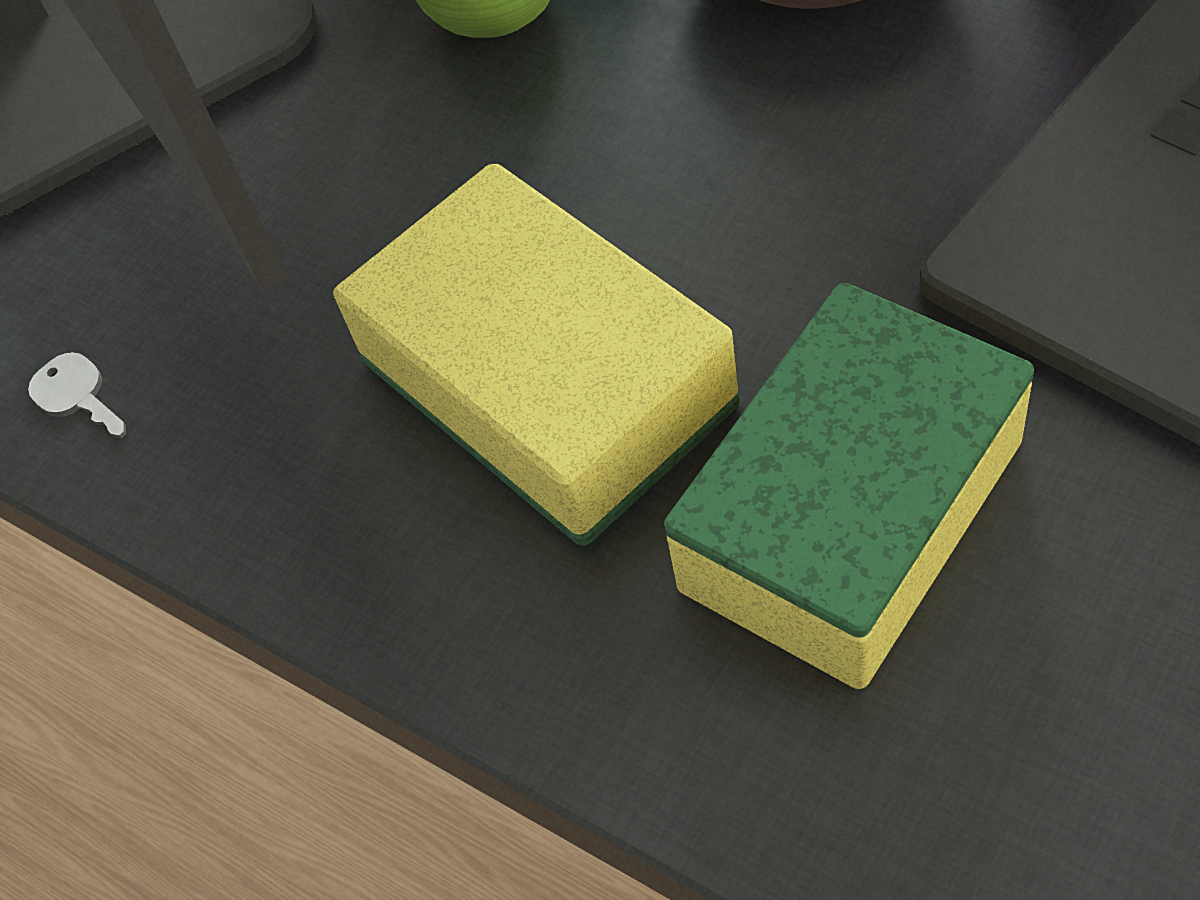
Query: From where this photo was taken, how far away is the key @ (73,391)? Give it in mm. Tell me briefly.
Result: Depth: 531 millimeters.
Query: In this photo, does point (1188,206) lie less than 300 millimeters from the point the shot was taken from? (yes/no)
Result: no
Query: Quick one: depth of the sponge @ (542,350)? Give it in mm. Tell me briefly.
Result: It's 468 millimeters away.
